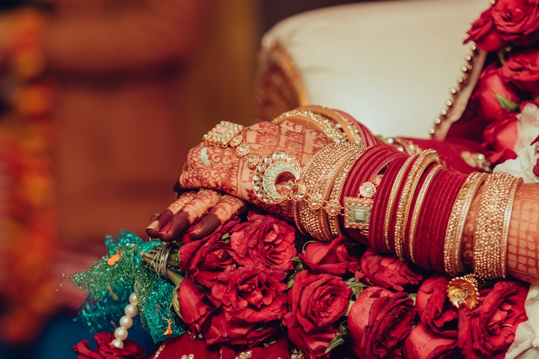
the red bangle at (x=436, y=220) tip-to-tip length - 6.0 cm
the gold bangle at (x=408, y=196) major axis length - 6.6 cm
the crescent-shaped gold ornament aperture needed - 2.7 cm
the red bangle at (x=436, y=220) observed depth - 51.9 cm
